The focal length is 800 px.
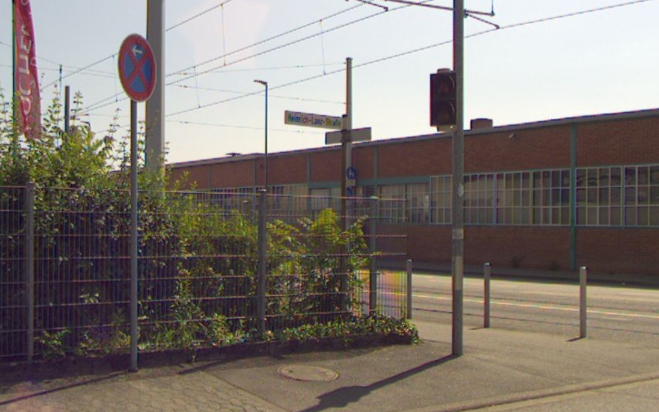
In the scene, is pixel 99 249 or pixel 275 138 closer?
pixel 99 249

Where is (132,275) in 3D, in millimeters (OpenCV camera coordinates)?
(-2001, 676, 7988)

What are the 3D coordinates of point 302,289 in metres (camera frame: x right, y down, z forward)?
(-0.32, 0.90, 9.11)

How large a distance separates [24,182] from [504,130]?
27820 millimetres

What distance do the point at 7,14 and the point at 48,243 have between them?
33.7 ft

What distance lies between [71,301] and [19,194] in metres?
1.23

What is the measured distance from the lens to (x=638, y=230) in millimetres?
29275

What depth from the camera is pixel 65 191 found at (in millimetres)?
7324

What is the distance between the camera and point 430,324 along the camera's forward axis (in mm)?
9426

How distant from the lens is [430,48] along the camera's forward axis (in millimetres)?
8938

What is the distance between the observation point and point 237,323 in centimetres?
806

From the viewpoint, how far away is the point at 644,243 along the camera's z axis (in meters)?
29.2

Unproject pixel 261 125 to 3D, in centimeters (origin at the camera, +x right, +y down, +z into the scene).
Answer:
(-387, -429, 4481)

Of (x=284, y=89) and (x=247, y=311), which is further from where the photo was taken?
(x=284, y=89)

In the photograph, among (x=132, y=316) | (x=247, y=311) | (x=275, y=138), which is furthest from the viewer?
(x=275, y=138)

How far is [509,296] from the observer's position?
48.1 ft

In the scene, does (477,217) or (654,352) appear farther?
(477,217)

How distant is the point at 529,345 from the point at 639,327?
2630mm

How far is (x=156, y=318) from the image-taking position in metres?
7.80

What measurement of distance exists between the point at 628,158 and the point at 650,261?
3298mm

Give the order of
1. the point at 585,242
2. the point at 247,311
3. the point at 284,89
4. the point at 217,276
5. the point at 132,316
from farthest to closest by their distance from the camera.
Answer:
the point at 585,242, the point at 284,89, the point at 217,276, the point at 247,311, the point at 132,316

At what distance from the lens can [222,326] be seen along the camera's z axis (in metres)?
7.93

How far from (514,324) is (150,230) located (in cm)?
463
